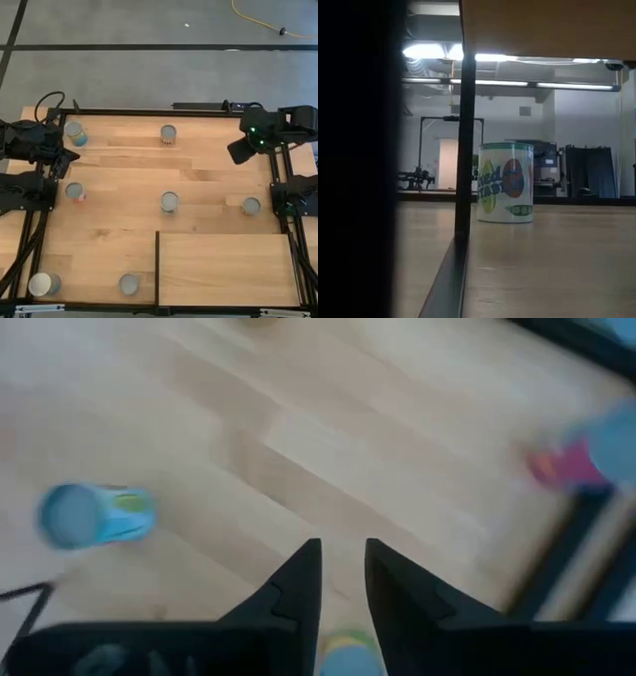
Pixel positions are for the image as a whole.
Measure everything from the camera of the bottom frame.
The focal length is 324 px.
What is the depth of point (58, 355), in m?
0.386
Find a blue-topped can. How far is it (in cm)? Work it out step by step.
Location: (94, 515)
Opposite edges: (96, 485), (96, 544)
Span in the image = 544 - 485 = 59 px
Actual span ≈ 5.5 cm
Depth = focal length * actual span / span in the image = 324 * 5.5 / 59 = 30.2 cm
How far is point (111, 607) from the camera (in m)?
0.372
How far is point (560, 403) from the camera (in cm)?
33.1
